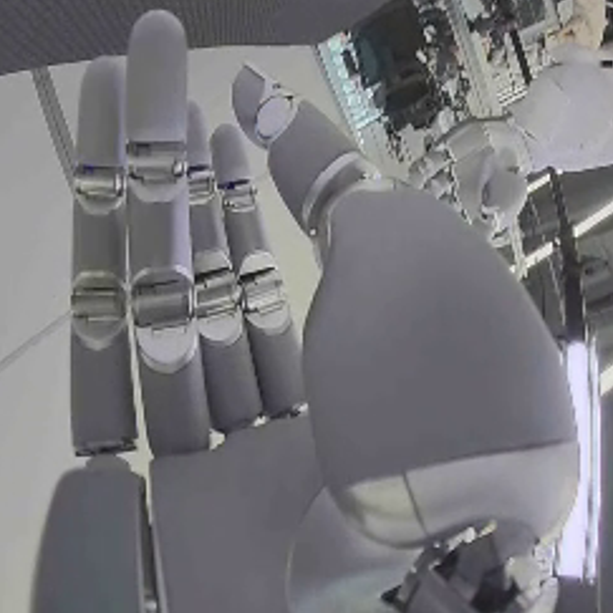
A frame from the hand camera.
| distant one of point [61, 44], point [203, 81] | Point [203, 81]. |
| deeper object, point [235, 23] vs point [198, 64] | Point [198, 64]. |
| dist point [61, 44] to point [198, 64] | 1039 millimetres. |
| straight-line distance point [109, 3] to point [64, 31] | 48 millimetres. |
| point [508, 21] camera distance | 595 millimetres. |
